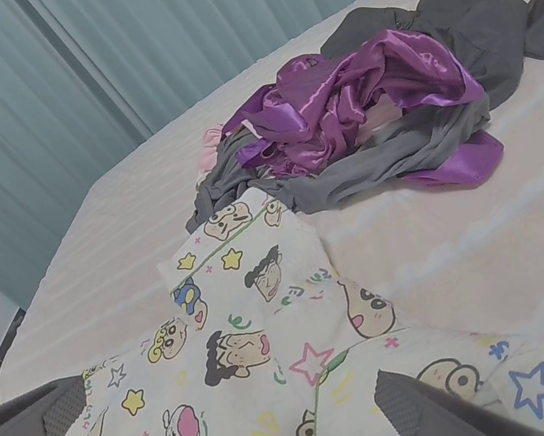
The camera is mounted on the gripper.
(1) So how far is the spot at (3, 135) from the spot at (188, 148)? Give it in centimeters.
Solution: 133.3 cm.
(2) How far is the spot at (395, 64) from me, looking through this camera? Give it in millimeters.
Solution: 224 mm.
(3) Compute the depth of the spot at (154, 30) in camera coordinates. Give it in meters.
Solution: 1.214 m.
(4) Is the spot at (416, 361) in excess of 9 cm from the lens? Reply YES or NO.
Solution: YES.
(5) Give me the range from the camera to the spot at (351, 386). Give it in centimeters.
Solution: 15.2 cm.
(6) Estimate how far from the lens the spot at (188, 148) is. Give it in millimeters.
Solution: 730 mm.
